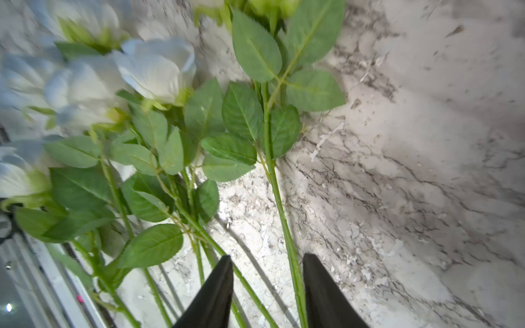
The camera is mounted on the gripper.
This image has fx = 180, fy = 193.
Estimate the sideways and vertical offset of the pale blue-white bloom at (x=155, y=64) from the gripper's line of sight.
(1) left: 8.9 centimetres, then down: 8.8 centimetres
(2) right: 8.9 centimetres, then up: 8.8 centimetres
(3) right: 8.9 centimetres, then down: 8.8 centimetres
(4) left: 8.9 centimetres, then up: 8.8 centimetres
(4)
Is the gripper pointing at the broad green leaf at (x=157, y=244) tightly enough, meaning within 5 centimetres?
(1) Yes
(2) No
(2)
How far should the end effector advance along its axis to be level with the broad green leaf at (x=157, y=244)?
(1) 9.6 centimetres
(2) 6.0 centimetres
(2)
Find the distance between the pale blue-white bloom at (x=155, y=64) and the camera.
(1) 28.0 centimetres
(2) 7.8 centimetres
(3) 14.8 centimetres
(4) 4.1 centimetres
(3)
